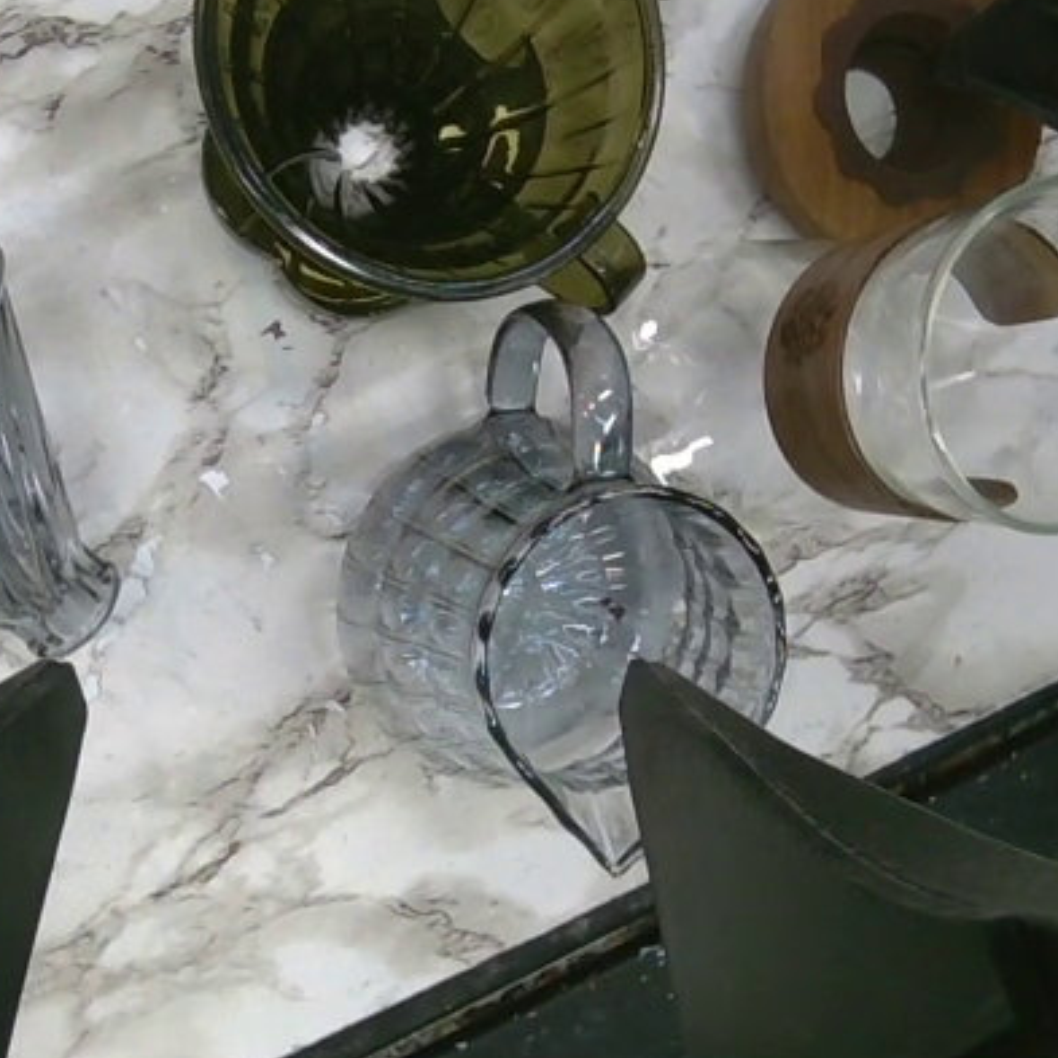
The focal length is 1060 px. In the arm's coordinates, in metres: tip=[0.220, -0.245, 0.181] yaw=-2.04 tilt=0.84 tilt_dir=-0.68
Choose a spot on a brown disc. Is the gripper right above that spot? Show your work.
Brown disc: pixel (878, 1)
Spot straight below the gripper: (242, 581)
Offset right in the picture ≈ 0.186 m
Offset up in the picture ≈ 0.173 m
Picture right, in the arm's axes = (cos(yaw), sin(yaw)) = (cos(-2.04), sin(-2.04)) = (-0.452, -0.892)
Picture up, in the arm's axes = (-sin(yaw), cos(yaw)) = (0.892, -0.452)
Move = offset right × picture right + offset up × picture up = 0.186 × (-0.452, -0.892) + 0.173 × (0.892, -0.452) = (0.070, -0.244) m
Goal = tip + move = (0.220, -0.245) + (0.070, -0.244) = (0.290, -0.489) m
Length of the move = √(0.070² + (-0.244)²) = 0.254 m
Lined up (within 0.02 m)? 0.254 ≥ 0.02, so no
